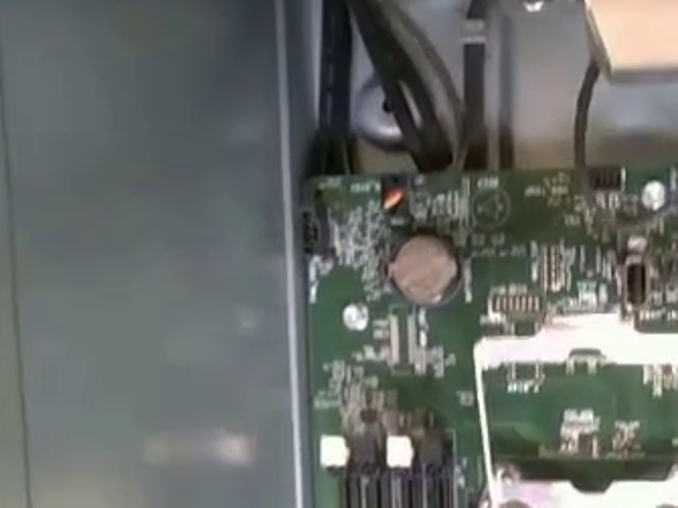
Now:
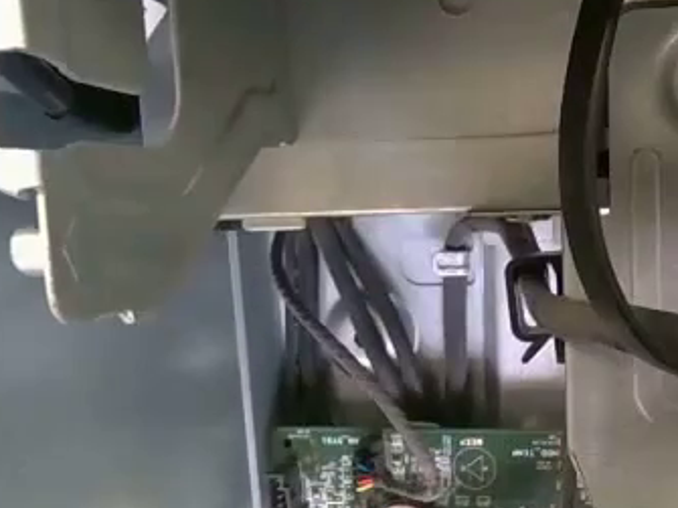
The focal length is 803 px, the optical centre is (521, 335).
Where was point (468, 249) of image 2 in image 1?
[488, 19]
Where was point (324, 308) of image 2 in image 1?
[356, 83]
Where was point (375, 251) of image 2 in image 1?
[402, 30]
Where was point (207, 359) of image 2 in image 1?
[255, 80]
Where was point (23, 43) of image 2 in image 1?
out of view
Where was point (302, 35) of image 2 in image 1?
out of view
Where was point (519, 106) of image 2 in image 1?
out of view
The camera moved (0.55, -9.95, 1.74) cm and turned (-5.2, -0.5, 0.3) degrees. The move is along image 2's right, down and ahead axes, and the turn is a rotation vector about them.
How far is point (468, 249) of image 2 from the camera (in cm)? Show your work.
Same point in image 1: (488, 19)
Lens distortion: small
Without the rotation = (488, 19) rotated by (5.2, 0.5, -0.3) degrees = (492, -68)
Shift in y = -68 - 249 = -317 px
Pixels from centre = -68 - 335 = -403 px
Depth = (focal length * move down - pixels from centre * move ahead) / shift = (803 * (-9.95) - (-403) * 1.74) / (-317) = (-7989.85 - (-701.22)) / (-317) = -7288.63 / (-317) = 23.0 cm
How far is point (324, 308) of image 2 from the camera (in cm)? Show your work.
Same point in image 1: (356, 83)
Lens distortion: small
Without the rotation = (356, 83) rotated by (5.2, 0.5, -0.3) degrees = (356, 2)
Shift in y = 2 - 308 = -306 px
Pixels from centre = 2 - 335 = -333 px
Depth = (focal length * move down - pixels from centre * move ahead) / shift = (803 * (-9.95) - (-333) * 1.74) / (-306) = (-7989.85 - (-579.42)) / (-306) = -7410.43 / (-306) = 24.2 cm
